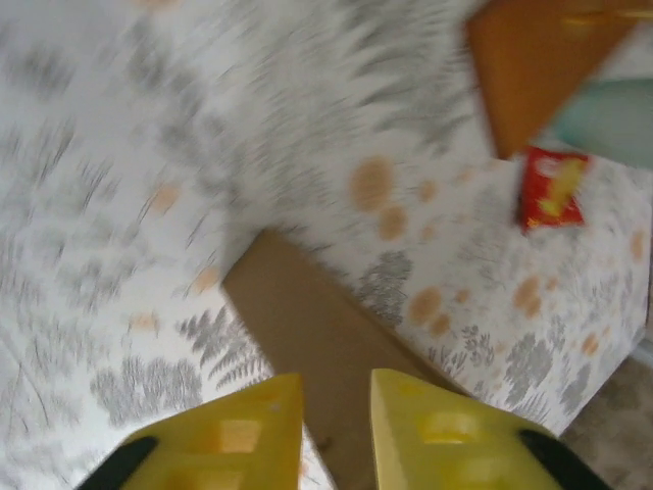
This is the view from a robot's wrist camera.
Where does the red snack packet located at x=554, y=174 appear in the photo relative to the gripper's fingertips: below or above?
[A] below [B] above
B
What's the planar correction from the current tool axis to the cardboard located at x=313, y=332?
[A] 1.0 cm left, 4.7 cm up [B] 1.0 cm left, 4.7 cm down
B
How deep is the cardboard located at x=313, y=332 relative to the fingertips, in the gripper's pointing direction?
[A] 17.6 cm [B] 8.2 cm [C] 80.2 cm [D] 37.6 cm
B
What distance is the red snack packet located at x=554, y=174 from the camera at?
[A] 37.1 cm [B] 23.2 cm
A
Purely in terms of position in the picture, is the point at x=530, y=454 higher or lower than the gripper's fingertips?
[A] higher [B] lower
B
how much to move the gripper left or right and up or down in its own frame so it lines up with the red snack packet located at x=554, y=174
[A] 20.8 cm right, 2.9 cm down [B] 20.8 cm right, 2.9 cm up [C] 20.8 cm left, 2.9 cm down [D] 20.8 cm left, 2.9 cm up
A
